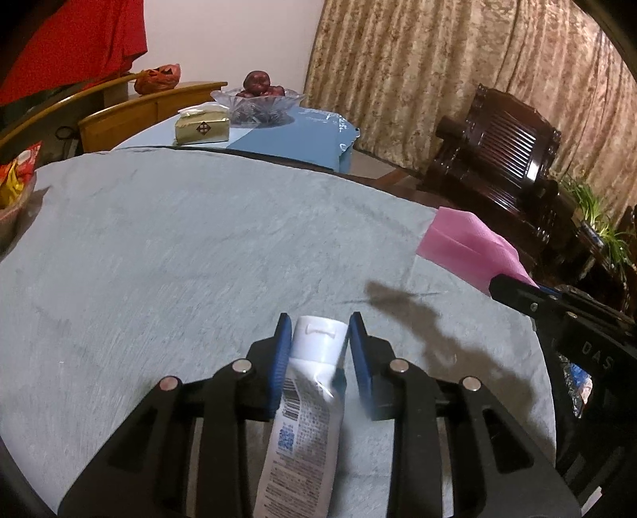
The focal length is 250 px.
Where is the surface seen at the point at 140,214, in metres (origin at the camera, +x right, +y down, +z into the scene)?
(-0.223, -0.058, 0.239)

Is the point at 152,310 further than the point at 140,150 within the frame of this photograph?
No

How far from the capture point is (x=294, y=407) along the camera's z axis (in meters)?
0.087

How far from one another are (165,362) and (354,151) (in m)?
2.189

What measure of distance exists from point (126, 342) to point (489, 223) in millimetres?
1356

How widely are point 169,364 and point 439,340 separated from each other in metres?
0.217

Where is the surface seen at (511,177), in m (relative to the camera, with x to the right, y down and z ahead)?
(1.295, -0.575, 1.214)

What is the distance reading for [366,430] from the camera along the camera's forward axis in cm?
13.1

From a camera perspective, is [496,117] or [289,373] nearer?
[289,373]

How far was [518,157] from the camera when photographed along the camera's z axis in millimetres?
1149

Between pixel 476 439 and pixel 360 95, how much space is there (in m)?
2.340

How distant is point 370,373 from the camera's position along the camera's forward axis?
0.243 feet

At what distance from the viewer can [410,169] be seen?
1.942 metres

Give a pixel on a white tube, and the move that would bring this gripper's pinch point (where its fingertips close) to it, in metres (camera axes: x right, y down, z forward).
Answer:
(306,414), offset (-0.005, 0.026, -0.046)

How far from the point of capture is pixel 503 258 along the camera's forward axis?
123 millimetres

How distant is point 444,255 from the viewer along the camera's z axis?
15.2 cm

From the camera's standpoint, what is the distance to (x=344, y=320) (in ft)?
0.630

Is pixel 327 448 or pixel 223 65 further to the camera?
pixel 223 65
